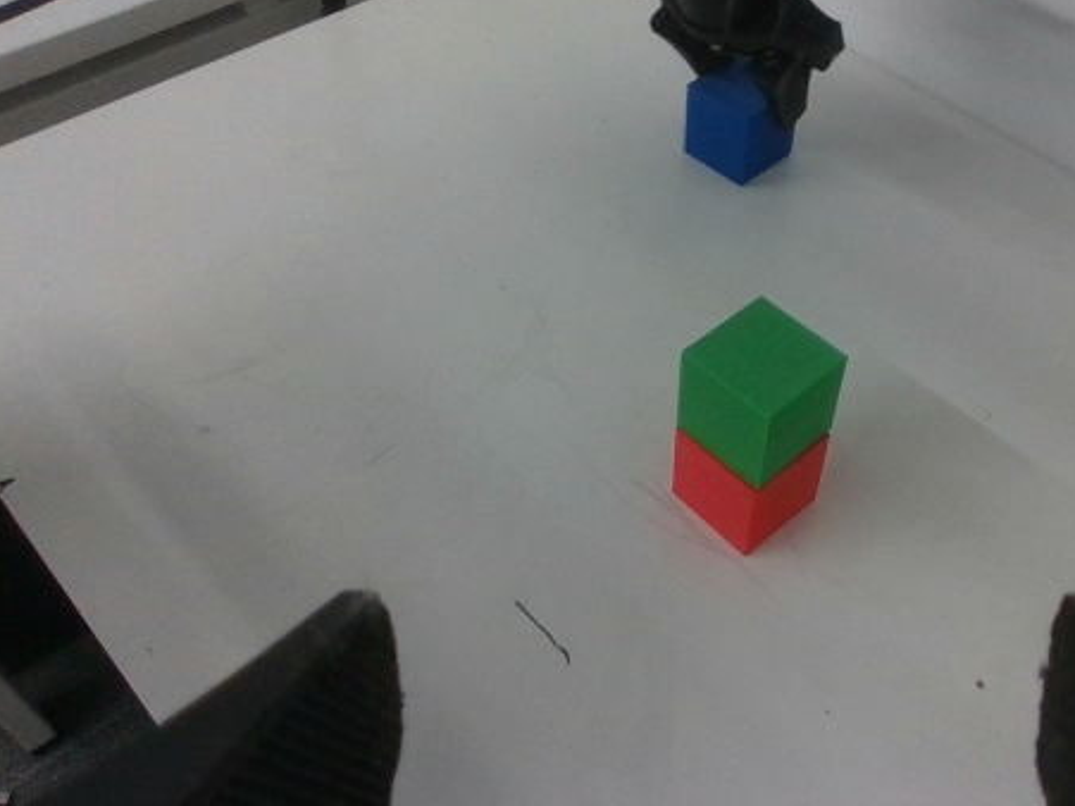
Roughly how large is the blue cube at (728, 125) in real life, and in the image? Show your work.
Physical size ≈ 7.1 cm
Edges: (696, 79), (761, 173)
Size in pixels = √((761 − 696)² + (173 − 79)²) = 114 px
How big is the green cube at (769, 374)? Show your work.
Physical size ≈ 6.7 cm
Edges: (708, 447), (809, 329)
Size in pixels = √((809 − 708)² + (447 − 329)²) = 155 px
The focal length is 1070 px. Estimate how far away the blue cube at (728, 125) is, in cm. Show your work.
Depth = focal length × physical size / size in pixels = 1070 × 7.1 / 114 = 66.6 cm
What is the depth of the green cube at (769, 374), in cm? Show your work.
Depth = focal length × physical size / size in pixels = 1070 × 6.7 / 155 = 46.3 cm
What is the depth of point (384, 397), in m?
0.550
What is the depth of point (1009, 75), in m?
0.718
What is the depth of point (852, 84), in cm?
77.1
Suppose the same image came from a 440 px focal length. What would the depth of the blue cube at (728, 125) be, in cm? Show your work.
Depth = focal length × physical size / size in pixels = 440 × 7.1 / 114 = 27.4 cm
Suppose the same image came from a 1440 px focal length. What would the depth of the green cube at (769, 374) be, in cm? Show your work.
Depth = focal length × physical size / size in pixels = 1440 × 6.7 / 155 = 62.2 cm
